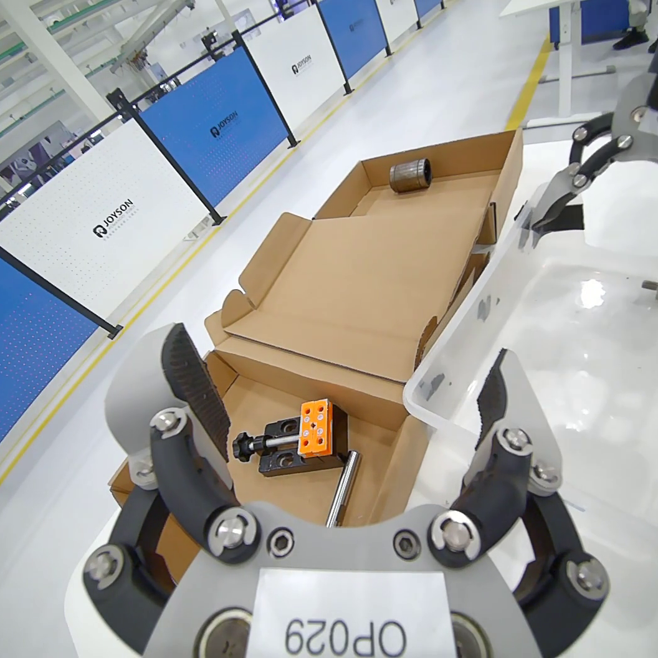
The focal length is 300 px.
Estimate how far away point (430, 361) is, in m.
0.238
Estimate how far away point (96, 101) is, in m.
2.204
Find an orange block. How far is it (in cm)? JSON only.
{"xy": [317, 414], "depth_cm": 31.3}
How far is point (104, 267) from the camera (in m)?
2.324
